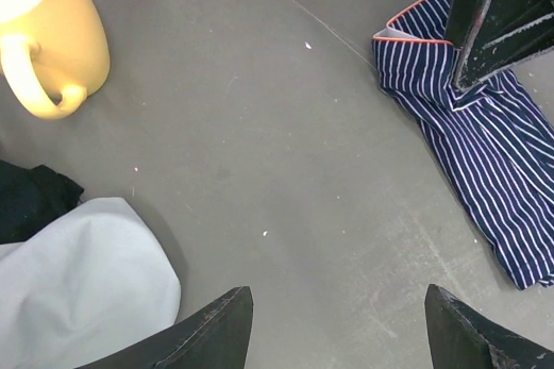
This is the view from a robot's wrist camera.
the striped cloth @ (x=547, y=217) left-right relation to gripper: Right.
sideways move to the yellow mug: 167 mm to the left.
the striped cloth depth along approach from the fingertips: 147 mm.
